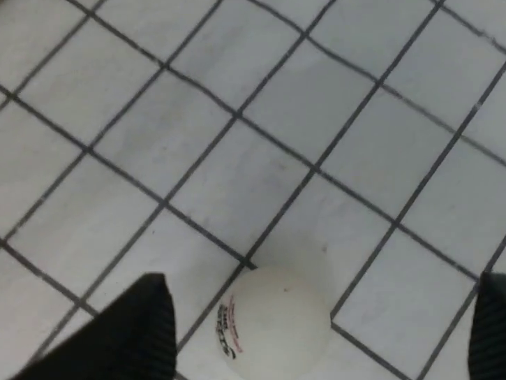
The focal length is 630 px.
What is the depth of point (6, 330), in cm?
24.2
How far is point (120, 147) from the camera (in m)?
0.271
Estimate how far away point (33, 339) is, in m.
0.242
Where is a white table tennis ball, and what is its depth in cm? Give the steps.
Pixel: (273, 320)
Edge pixels: (240, 374), (303, 281)
Apparent span = sqrt((303 - 240)^2 + (374 - 281)^2) = 112 px
Physical span ≈ 4.1 cm
Depth = focal length * physical span / apparent span = 630 * 4.1 / 112 = 23.1 cm
